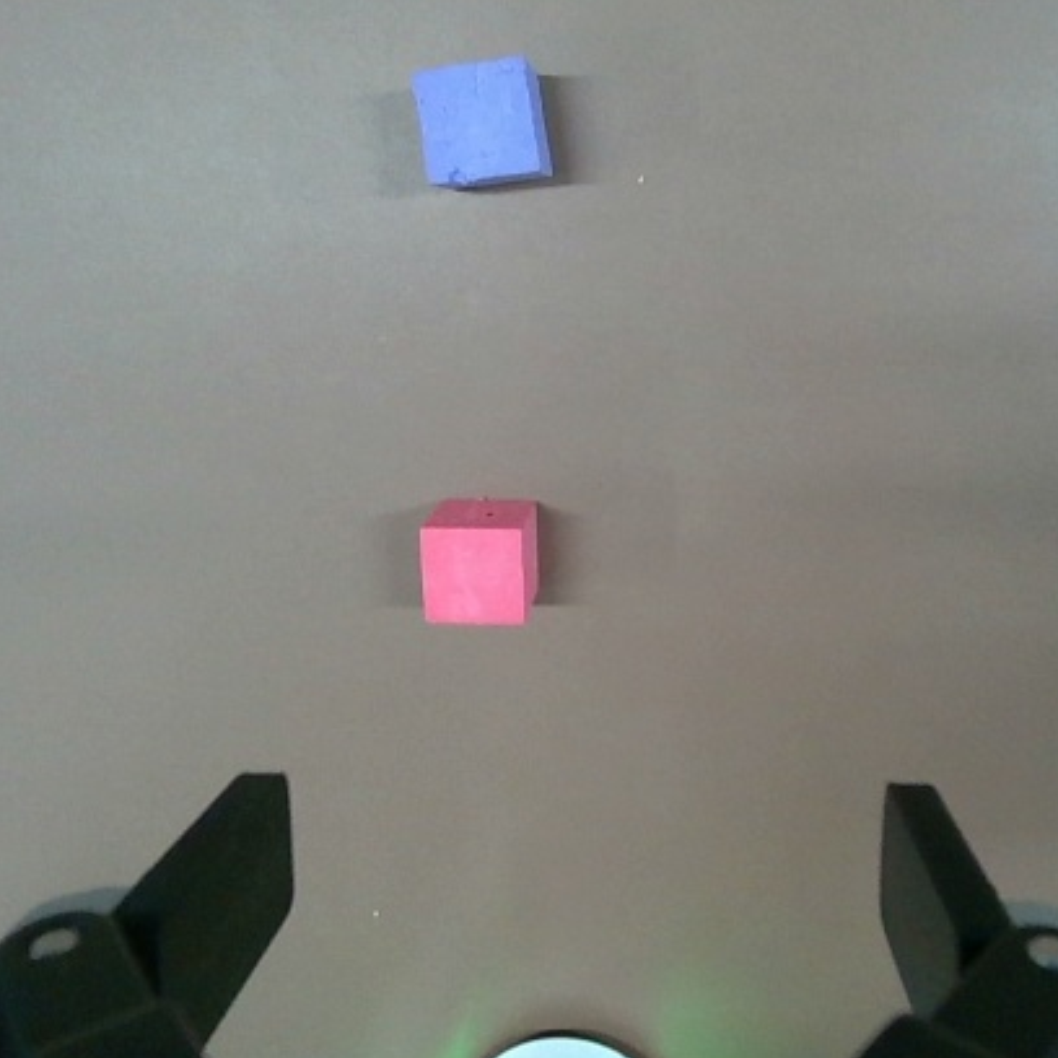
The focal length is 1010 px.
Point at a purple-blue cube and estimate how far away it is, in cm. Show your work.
Pixel: (478, 110)
Opposite edges: (473, 62), (490, 183)
Span in pixels = sqrt((490 - 473)^2 + (183 - 62)^2) = 122 px
Real span: about 6.2 cm
Distance = focal length * real span / span in pixels = 1010 * 6.2 / 122 = 51.3 cm
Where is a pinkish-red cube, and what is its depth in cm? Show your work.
Pixel: (478, 545)
Opposite edges: (479, 501), (479, 623)
Span in pixels = 623 - 501 = 122 px
Real span: about 7.4 cm
Distance = focal length * real span / span in pixels = 1010 * 7.4 / 122 = 61.3 cm
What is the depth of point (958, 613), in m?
0.643
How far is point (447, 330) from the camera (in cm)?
61.0
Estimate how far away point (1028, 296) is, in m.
0.598
